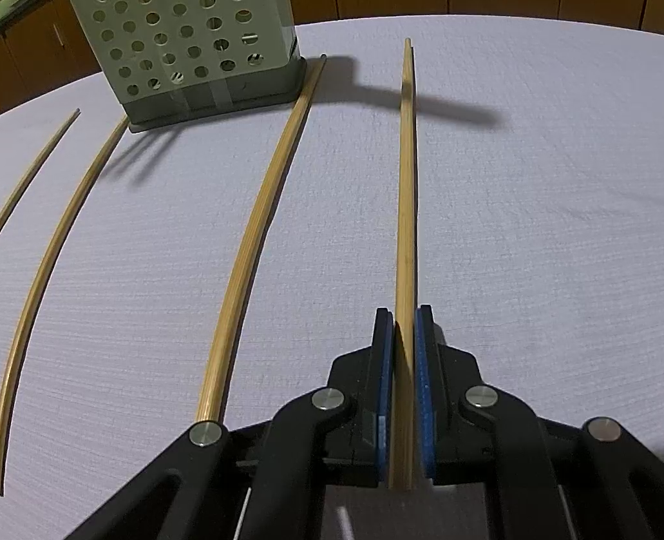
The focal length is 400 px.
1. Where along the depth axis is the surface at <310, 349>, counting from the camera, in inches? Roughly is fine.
Approx. 6 in
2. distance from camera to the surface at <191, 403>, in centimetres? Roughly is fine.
Approx. 14 cm
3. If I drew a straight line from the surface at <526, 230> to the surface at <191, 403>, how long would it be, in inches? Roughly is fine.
Approx. 6 in
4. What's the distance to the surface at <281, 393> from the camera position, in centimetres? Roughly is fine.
Approx. 13 cm
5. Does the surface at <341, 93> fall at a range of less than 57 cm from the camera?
Yes
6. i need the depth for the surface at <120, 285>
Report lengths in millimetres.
Approx. 177 mm
